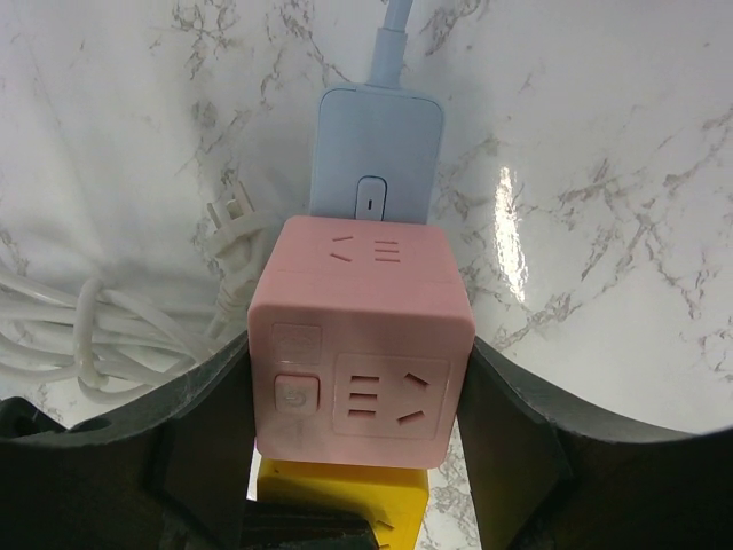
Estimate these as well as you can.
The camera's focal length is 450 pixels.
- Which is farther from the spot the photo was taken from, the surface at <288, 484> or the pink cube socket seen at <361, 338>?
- In terms of distance to the camera, between the surface at <288, 484> and the pink cube socket seen at <361, 338> the larger belongs to the surface at <288, 484>.
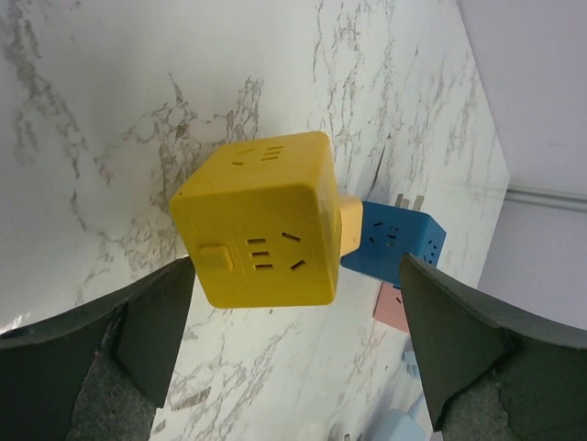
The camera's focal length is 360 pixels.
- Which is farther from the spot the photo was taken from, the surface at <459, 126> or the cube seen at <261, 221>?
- In terms of distance to the camera, between the surface at <459, 126> and the cube seen at <261, 221> the larger belongs to the surface at <459, 126>.
